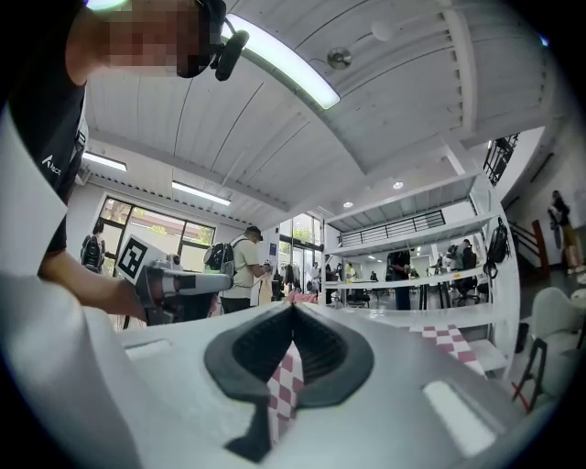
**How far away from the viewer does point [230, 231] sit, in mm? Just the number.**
4245

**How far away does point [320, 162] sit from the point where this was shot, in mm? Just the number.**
2222

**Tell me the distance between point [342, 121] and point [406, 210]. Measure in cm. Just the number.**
140.7

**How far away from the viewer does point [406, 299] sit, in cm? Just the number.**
199.6

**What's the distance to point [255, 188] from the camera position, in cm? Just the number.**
296.3

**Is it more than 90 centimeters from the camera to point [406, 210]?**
Yep.

